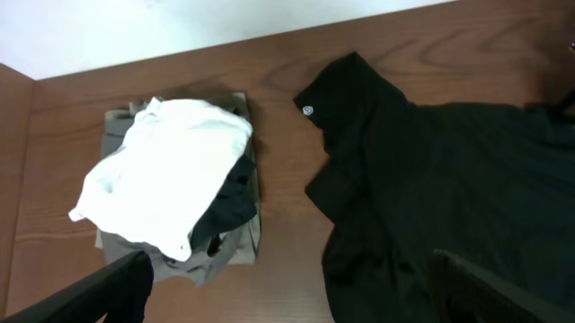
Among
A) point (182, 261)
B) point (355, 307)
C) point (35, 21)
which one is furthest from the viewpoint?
point (35, 21)

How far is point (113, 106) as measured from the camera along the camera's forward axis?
1.979 feet

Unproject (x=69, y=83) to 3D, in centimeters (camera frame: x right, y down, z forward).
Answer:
(-48.4, -17.2, 63.5)

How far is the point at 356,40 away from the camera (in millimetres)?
551

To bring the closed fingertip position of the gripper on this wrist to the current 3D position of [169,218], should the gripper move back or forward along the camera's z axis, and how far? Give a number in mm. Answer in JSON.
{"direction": "forward", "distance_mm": 287}

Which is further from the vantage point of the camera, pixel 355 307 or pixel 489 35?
pixel 489 35

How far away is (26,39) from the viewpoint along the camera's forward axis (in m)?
0.53

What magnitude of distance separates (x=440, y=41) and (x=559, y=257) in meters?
0.39

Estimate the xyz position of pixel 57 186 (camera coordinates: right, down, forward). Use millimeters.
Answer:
(-465, 49, 578)

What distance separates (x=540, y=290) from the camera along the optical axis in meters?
0.41

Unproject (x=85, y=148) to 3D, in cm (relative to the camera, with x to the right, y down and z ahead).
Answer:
(-41.4, -2.7, 58.8)

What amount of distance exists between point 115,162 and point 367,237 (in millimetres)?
406

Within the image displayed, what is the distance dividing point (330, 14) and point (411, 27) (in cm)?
15.4

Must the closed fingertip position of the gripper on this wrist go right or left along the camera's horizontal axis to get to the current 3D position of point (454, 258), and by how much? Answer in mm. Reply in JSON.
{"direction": "right", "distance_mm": 47}

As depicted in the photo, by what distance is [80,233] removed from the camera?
54.7cm

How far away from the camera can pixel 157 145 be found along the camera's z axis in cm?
40.3

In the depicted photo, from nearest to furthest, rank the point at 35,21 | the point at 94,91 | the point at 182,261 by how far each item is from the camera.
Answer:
the point at 182,261 < the point at 35,21 < the point at 94,91

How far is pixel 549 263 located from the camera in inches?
16.49

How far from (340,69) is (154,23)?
346 mm

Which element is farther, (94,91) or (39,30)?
(94,91)

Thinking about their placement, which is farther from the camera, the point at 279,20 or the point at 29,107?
the point at 29,107

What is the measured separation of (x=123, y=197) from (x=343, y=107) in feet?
1.23

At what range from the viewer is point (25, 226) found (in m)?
0.57

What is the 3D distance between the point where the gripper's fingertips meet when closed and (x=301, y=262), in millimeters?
404

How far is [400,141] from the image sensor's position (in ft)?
1.62

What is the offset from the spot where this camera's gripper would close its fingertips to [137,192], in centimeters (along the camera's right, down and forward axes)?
(-21.0, 0.9, 30.6)

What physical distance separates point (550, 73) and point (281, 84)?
1.500 feet
